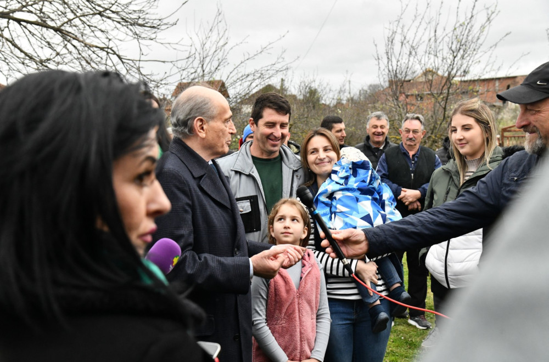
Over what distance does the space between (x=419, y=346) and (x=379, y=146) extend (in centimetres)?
308

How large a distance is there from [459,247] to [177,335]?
3305mm

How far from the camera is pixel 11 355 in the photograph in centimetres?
87

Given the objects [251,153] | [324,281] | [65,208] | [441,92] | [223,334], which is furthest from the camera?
[441,92]

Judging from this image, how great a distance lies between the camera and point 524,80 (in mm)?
2932

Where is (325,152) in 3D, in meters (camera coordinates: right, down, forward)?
(0.41, -0.23, 3.86)

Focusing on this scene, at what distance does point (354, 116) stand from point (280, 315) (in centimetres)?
1942

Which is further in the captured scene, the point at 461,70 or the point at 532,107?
the point at 461,70

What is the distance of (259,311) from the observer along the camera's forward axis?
313cm

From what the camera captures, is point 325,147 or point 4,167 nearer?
point 4,167

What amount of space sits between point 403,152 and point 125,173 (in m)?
5.87

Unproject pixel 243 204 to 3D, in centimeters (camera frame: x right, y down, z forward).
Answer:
(-24, 18, 366)

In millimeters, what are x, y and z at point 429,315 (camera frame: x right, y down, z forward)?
(2069, 1797, 6324)

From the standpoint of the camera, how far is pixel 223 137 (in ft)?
9.71

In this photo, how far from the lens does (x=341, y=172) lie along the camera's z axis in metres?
3.58

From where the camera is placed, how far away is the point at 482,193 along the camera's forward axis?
3062 mm

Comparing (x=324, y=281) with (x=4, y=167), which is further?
(x=324, y=281)

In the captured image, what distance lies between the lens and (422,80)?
43.4 ft

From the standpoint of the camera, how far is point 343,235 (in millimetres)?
3035

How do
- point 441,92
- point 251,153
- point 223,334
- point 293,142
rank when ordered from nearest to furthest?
point 223,334 < point 251,153 < point 293,142 < point 441,92

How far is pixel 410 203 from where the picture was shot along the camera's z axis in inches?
239

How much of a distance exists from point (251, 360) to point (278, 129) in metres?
1.92

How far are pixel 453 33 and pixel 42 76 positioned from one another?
12.4 meters
